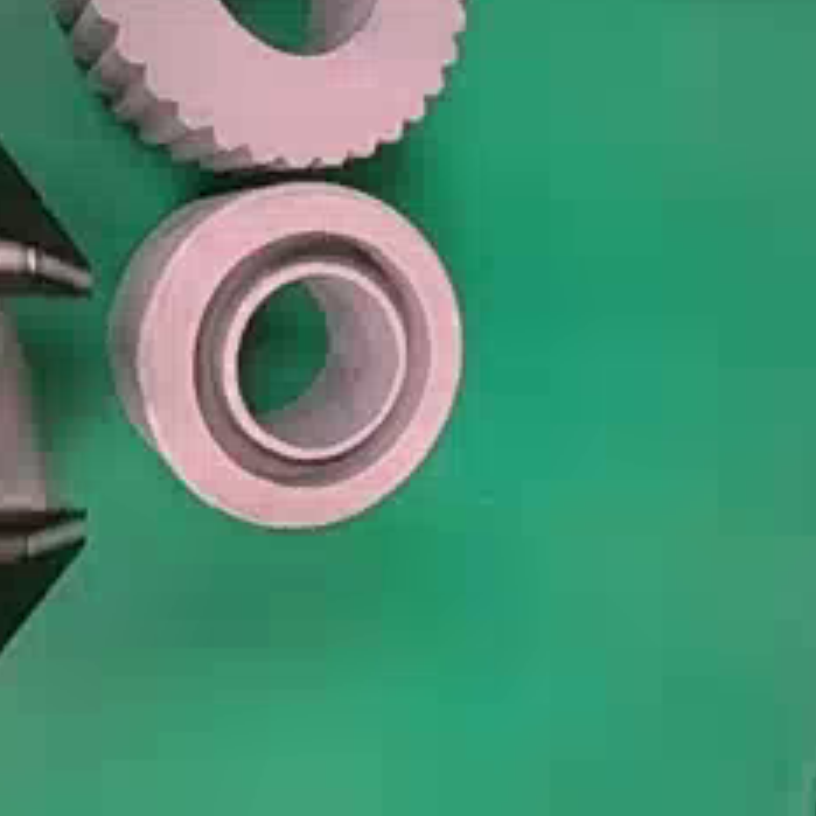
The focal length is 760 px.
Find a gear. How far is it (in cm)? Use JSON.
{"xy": [250, 106], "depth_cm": 19.2}
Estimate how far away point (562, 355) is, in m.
0.33
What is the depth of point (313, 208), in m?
0.20
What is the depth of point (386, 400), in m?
0.23
